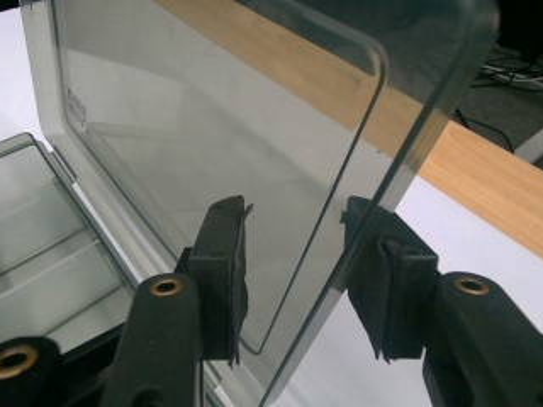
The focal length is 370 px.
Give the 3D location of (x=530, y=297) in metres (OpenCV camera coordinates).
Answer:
(0.138, 0.050, 0.198)

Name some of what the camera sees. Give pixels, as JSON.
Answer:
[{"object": "transparent lid", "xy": [245, 160]}]

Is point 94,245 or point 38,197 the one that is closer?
point 94,245

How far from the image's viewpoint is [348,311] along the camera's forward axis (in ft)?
0.627

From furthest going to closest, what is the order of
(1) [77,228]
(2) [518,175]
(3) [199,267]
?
(2) [518,175] > (1) [77,228] > (3) [199,267]

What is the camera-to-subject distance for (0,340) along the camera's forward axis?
0.156 meters

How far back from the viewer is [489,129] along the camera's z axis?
133.2 cm

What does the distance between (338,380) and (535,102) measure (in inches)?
66.48

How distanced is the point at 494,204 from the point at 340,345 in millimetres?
160

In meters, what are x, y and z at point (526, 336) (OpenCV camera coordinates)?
(0.040, 0.021, 0.057)

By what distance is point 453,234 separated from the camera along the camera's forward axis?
22.2 cm

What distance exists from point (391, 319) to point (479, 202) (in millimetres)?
220

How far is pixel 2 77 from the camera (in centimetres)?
31.5

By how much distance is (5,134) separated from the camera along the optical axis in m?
0.269

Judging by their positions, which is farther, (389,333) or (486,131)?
(486,131)

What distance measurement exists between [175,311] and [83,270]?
0.126 meters

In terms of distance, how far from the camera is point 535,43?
1595mm

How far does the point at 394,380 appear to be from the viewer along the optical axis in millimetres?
171
